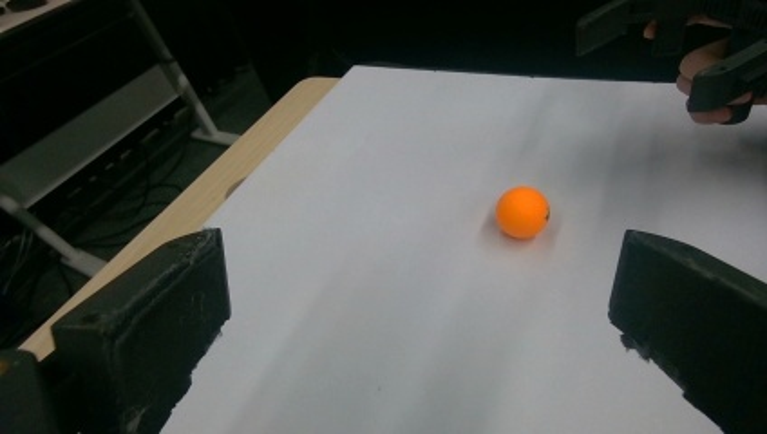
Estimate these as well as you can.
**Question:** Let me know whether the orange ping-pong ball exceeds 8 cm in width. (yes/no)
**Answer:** No.

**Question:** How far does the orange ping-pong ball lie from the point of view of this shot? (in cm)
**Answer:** 29.2 cm.

